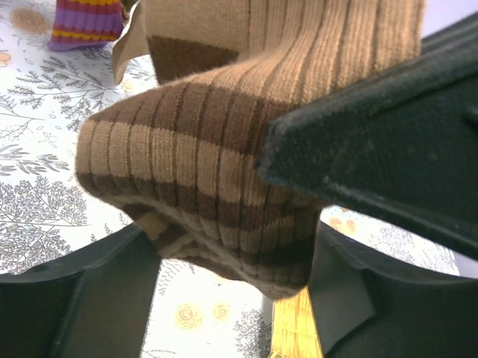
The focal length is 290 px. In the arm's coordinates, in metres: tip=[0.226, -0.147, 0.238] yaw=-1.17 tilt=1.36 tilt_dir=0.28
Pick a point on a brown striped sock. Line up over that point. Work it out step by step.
Brown striped sock: pixel (166, 156)
Going straight down, the gripper lands at: (129, 272)
Error right in the picture: about -0.055 m (as if seen from straight overhead; perspective puts the point's pixel right of the landing spot)
Error up in the picture: about -0.015 m (as if seen from straight overhead; perspective puts the point's pixel above the landing spot)
Picture right, in the arm's axes = (cos(yaw), sin(yaw)) = (cos(-1.17), sin(-1.17)) = (0.390, -0.921)
Picture up, in the arm's axes = (-sin(yaw), cos(yaw)) = (0.921, 0.390)
Move = error right * picture right + error up * picture up = -0.055 * (0.390, -0.921) + (-0.015) * (0.921, 0.390) = (-0.035, 0.045) m
Goal = tip + move = (0.226, -0.147) + (-0.035, 0.045) = (0.191, -0.102) m
Distance to move = sqrt((-0.035)^2 + 0.045^2) = 0.057 m
Already lined up (within 0.02 m)? 0.057 >= 0.02, so no
